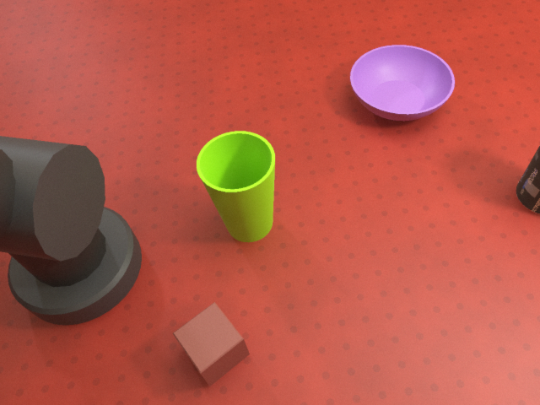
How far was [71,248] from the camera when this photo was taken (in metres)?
0.387

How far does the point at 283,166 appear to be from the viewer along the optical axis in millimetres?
558

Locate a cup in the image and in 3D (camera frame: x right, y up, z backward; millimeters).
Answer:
(239, 170), at (-31, 33, -487)

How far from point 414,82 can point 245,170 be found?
0.915 feet

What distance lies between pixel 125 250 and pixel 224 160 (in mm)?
130

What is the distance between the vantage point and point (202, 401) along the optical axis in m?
0.416

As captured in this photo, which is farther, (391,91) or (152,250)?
(391,91)

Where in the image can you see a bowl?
(402, 82)

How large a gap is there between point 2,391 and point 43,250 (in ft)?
0.576

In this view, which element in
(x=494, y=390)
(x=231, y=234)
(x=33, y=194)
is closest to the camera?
(x=33, y=194)

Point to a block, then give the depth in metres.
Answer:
(212,343), 0.399 metres

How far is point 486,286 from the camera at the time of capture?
1.481ft

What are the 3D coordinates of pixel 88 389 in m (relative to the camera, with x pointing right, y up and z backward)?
(-0.163, -0.167, -0.431)

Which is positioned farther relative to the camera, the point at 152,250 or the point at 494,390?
the point at 152,250

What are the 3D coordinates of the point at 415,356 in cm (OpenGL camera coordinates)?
(13.1, -13.9, -42.0)

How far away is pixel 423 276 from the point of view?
18.24 inches

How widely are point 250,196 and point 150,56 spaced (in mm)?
377

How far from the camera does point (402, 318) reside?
0.441 meters

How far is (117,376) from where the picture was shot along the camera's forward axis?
0.435m

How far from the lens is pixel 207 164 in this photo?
1.478 feet
